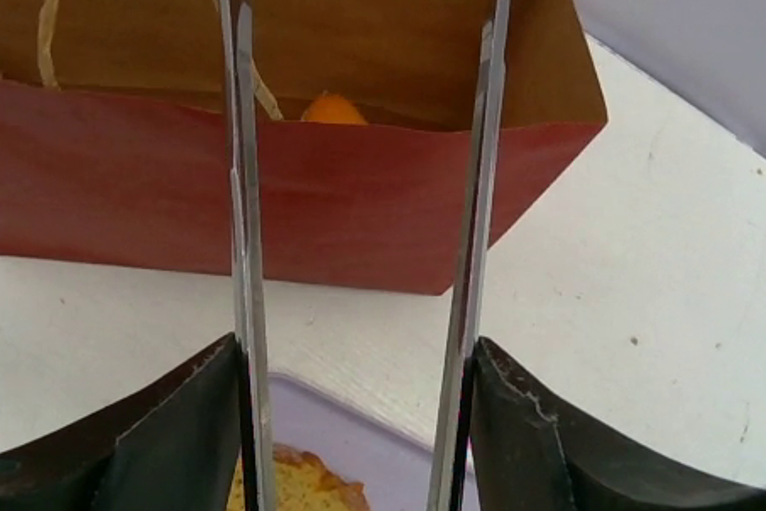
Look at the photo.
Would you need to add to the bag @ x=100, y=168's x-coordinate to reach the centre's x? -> yes
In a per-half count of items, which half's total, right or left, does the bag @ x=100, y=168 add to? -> left
